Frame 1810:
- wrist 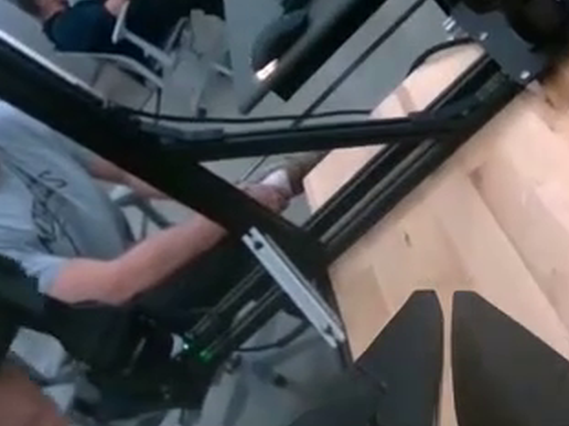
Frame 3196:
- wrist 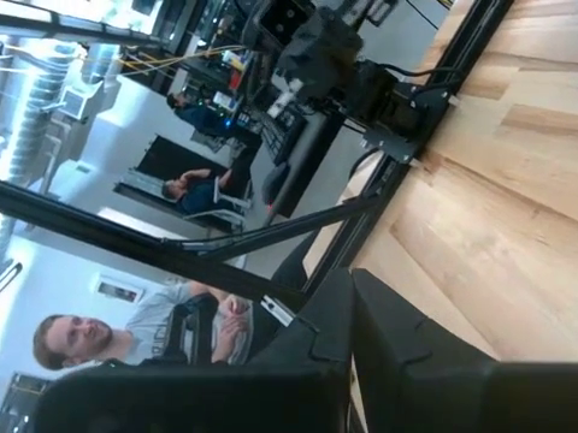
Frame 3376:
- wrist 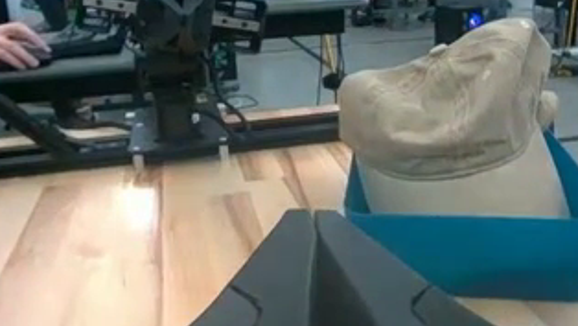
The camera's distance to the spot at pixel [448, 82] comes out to 48.8 cm.
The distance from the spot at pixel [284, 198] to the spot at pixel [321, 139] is 18.2 cm.
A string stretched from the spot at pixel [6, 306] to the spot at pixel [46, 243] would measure 10.3 cm.
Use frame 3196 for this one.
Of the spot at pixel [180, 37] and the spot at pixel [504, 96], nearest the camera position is the spot at pixel [504, 96].
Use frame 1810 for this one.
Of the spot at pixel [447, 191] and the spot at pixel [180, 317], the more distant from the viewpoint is the spot at pixel [180, 317].
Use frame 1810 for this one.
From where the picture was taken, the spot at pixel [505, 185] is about 53.9 cm away.
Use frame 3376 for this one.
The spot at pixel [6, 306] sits 45.4 cm from the camera.
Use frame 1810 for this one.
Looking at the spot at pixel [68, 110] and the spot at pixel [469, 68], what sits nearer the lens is the spot at pixel [68, 110].
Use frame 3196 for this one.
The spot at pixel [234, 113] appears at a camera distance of 374.2 cm.
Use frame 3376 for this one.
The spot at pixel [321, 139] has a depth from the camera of 79.0 cm.
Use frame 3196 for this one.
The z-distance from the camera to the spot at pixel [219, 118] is 380.0 cm.
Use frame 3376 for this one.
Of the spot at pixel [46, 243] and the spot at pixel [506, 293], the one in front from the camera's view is the spot at pixel [506, 293].
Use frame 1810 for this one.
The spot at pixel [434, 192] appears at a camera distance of 61.5 cm.
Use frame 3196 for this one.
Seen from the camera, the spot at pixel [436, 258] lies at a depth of 47.5 cm.
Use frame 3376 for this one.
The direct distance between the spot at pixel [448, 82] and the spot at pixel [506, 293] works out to 16.9 cm.
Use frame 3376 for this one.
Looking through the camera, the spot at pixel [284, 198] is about 62.8 cm away.
